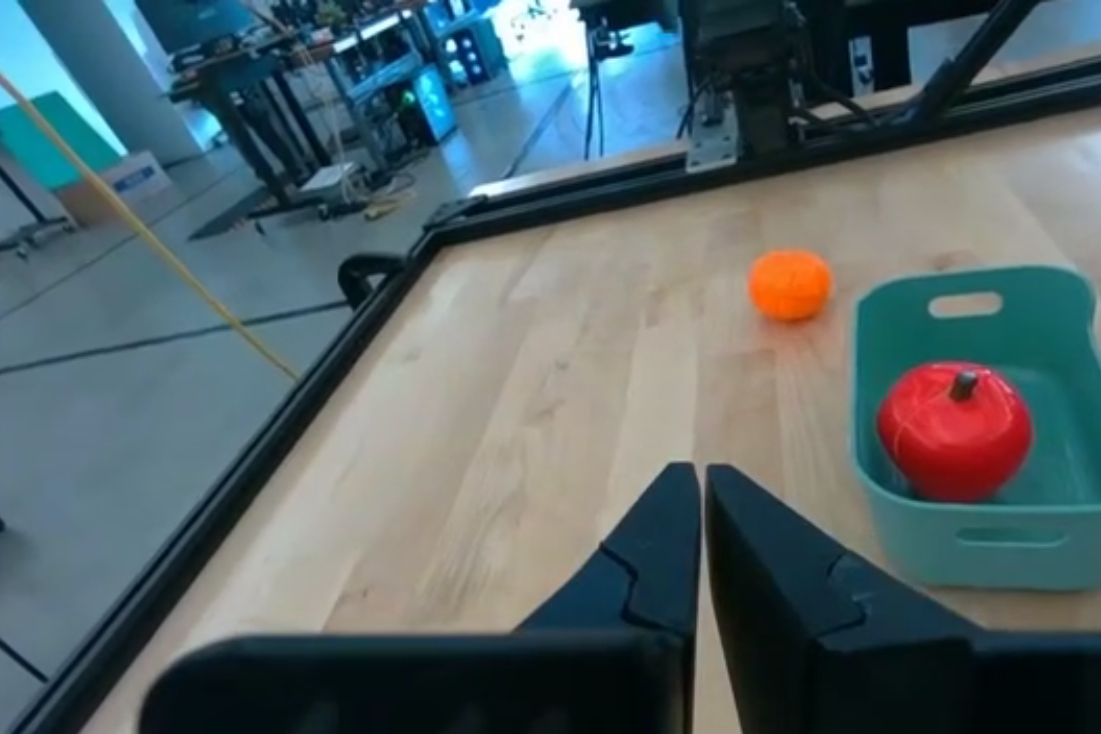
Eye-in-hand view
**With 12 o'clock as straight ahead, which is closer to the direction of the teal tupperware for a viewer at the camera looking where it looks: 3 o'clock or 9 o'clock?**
3 o'clock

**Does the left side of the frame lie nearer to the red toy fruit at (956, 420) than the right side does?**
no

